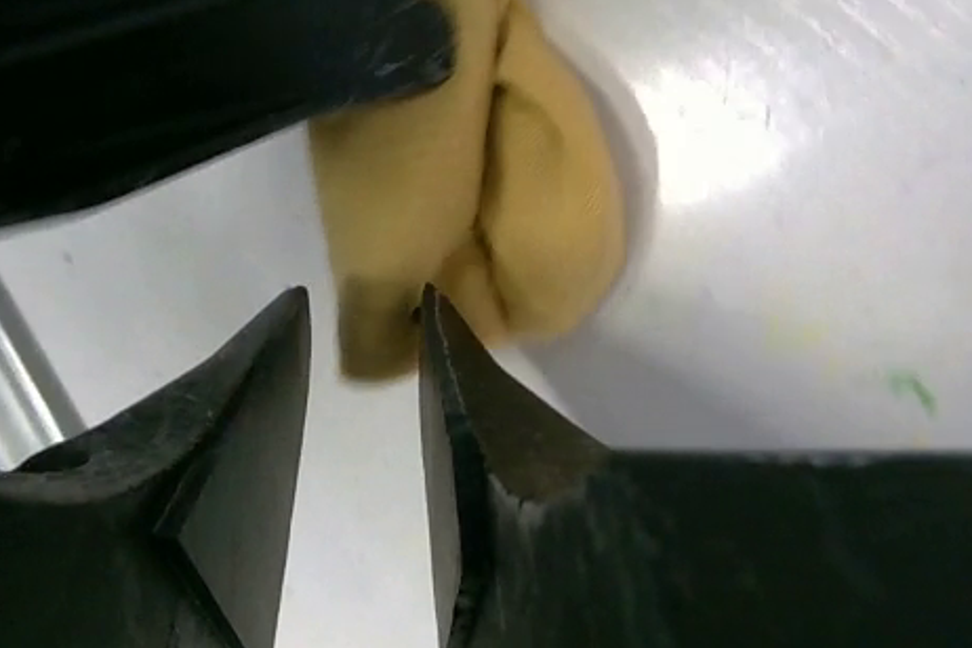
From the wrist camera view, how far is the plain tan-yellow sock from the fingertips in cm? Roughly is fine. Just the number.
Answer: 3
